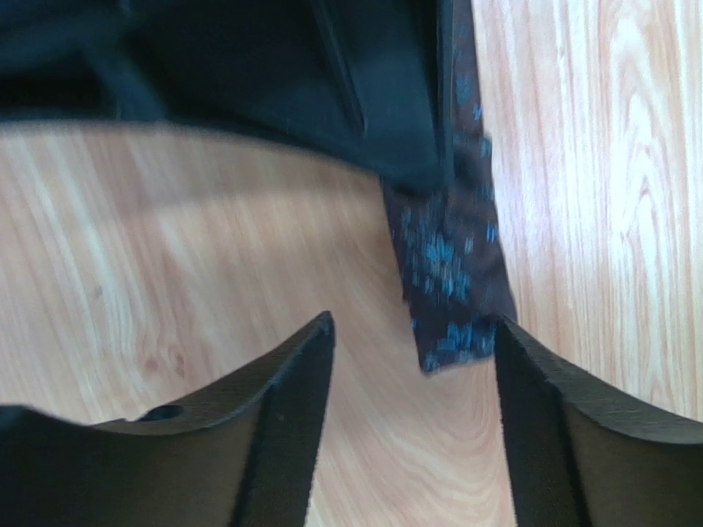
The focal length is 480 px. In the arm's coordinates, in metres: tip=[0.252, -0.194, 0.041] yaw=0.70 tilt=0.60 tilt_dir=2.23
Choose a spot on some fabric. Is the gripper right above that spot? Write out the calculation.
Fabric: pixel (444, 224)
Where the gripper would land: (413, 311)
Gap right in the picture ≈ 0.010 m
Gap up in the picture ≈ 0.031 m
Picture right, in the arm's axes = (cos(yaw), sin(yaw)) = (cos(0.70), sin(0.70)) = (0.765, 0.644)
Picture up, in the arm's axes = (-sin(yaw), cos(yaw)) = (-0.644, 0.765)
Move = gap right × picture right + gap up × picture up = 0.010 × (0.765, 0.644) + 0.031 × (-0.644, 0.765) = (-0.012, 0.030) m
New position = tip + move = (0.252, -0.194) + (-0.012, 0.030) = (0.240, -0.164) m
Distance to move = √((-0.012)² + 0.030²) = 0.032 m
Lined up (within 0.02 m)? 0.032 ≥ 0.02, so no
